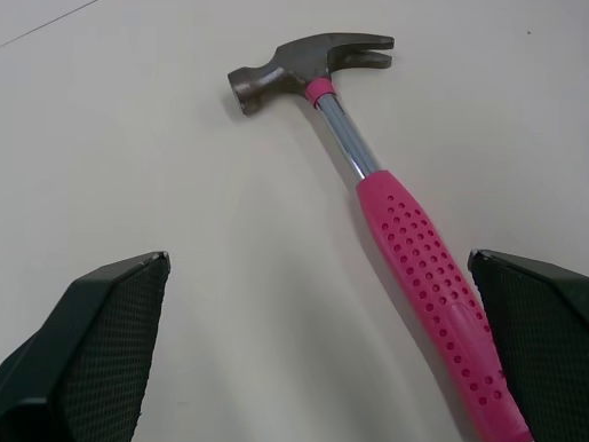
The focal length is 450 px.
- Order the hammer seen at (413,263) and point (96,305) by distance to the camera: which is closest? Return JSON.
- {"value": "point (96,305)"}
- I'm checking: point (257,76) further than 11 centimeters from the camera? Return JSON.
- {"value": true}
